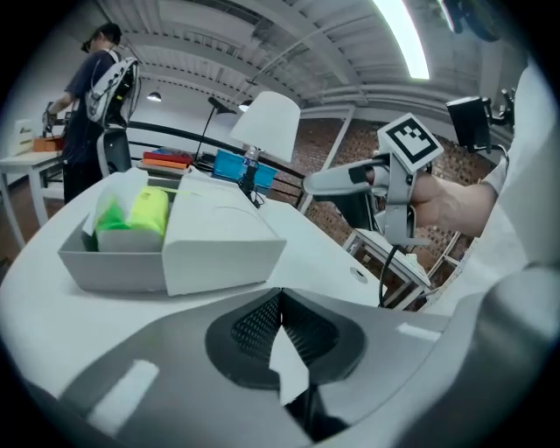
Relative to the camera, the spot at (x=272, y=111) is deeper than the spot at (x=276, y=311) by 204 mm.
Relative to the camera, the spot at (x=337, y=229) is deeper than the spot at (x=191, y=301) by 1926 mm.
Relative to the camera, the spot at (x=287, y=129) is deeper than the spot at (x=203, y=248) by 228 mm.
Going straight from the spot at (x=191, y=301) to the spot at (x=337, y=229) covers 2182 mm.
The straight-line distance between the spot at (x=276, y=311) and the spot at (x=287, y=129) is 425 mm.
